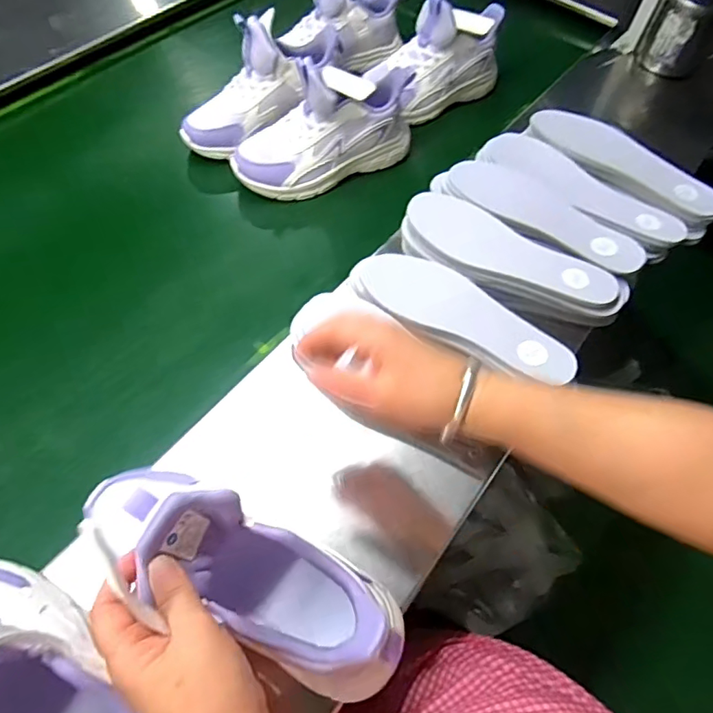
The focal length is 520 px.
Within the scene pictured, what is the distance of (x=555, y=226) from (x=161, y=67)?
0.70 metres

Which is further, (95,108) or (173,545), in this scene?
(95,108)

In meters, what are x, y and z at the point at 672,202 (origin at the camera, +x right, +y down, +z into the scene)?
(0.369, -0.180, 0.610)

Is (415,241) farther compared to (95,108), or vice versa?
(95,108)

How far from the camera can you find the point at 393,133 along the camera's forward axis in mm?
672

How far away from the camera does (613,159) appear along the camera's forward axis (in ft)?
2.08

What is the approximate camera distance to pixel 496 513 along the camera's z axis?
1.05m

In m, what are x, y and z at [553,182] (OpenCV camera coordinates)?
(0.226, -0.199, 0.596)

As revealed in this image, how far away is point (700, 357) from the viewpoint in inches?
63.23

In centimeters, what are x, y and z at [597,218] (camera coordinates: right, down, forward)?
(26.8, -15.3, 57.8)

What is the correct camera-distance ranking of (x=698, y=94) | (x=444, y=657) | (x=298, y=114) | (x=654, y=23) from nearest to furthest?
(x=444, y=657), (x=298, y=114), (x=654, y=23), (x=698, y=94)

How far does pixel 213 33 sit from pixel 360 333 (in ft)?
2.72

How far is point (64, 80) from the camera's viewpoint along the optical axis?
0.77m

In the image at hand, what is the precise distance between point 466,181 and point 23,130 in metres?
0.64

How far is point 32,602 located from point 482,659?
347mm

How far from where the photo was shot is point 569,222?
1.833 feet

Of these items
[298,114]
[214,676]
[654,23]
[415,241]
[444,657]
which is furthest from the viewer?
[654,23]

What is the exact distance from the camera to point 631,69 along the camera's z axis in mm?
855

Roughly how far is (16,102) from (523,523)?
1.10m

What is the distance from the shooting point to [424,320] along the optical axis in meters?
0.52

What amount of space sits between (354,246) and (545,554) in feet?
2.44

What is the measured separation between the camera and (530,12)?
1015 millimetres
